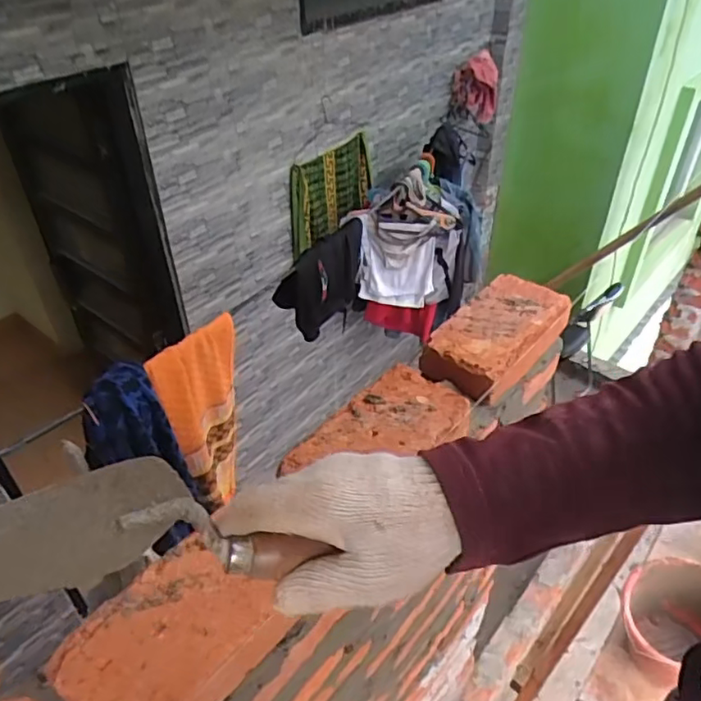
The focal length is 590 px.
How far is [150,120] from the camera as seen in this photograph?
1.738m

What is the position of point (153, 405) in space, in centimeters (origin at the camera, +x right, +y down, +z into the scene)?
(-33.6, 9.4, 101.3)

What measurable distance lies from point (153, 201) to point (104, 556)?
1754 millimetres

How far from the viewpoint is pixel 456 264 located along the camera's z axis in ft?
8.195

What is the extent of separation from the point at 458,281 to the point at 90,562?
7.754ft

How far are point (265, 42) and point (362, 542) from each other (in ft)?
6.313

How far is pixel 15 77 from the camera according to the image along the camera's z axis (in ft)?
4.670

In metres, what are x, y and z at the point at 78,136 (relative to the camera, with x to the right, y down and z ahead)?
(-0.825, -0.648, 1.801)

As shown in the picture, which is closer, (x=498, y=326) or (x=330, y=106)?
(x=498, y=326)

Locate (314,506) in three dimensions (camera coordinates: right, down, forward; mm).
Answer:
(-19, 83, 318)

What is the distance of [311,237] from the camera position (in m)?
2.430

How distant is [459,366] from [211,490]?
0.741 metres

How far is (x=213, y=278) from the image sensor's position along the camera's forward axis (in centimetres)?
216.6

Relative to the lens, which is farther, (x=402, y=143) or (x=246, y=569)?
(x=402, y=143)

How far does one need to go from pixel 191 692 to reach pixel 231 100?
183.6 cm

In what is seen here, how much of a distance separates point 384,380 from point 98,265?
6.278 ft

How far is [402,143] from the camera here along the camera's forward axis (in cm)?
267.8

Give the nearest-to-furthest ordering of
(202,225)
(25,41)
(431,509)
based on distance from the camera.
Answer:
(431,509) → (25,41) → (202,225)

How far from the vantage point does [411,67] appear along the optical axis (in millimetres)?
2553

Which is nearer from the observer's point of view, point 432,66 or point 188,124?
point 188,124

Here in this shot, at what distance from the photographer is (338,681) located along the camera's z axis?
2.037 ft

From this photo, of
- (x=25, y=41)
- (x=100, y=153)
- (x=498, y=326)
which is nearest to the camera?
(x=498, y=326)

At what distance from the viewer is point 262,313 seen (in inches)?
95.95
